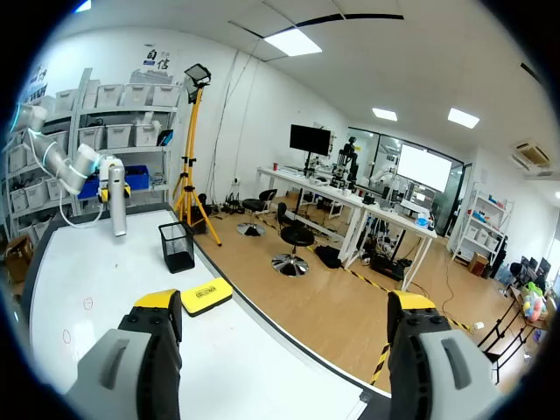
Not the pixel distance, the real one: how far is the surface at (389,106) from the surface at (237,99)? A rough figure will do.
3.2 m

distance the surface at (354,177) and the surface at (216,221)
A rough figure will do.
3.3 m

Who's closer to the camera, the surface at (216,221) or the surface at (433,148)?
the surface at (216,221)

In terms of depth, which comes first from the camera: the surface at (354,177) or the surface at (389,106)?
the surface at (389,106)

